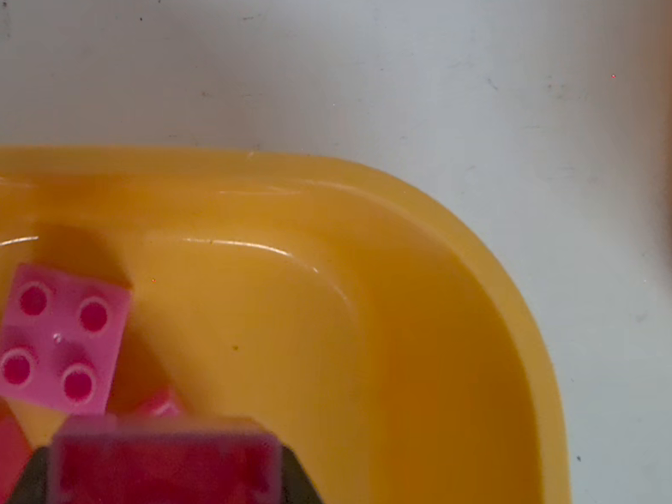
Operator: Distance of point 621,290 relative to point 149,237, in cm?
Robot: approx. 14.3 centimeters
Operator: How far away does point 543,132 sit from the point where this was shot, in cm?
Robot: approx. 20.4 centimeters
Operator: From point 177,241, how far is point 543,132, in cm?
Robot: approx. 11.8 centimeters
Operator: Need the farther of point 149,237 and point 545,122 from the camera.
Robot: point 545,122
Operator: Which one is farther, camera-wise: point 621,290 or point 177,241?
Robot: point 621,290
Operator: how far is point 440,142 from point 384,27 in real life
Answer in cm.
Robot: approx. 3.8 centimeters
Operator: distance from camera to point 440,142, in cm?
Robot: approx. 19.5 centimeters
